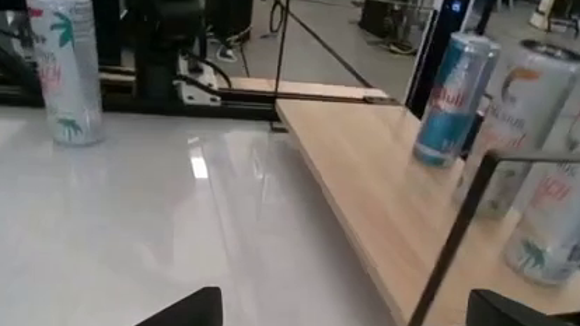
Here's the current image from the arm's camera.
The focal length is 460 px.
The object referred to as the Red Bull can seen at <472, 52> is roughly 14.1 cm long.
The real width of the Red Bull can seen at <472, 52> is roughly 5.1 cm.
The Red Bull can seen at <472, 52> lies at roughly 45.2 cm from the camera.
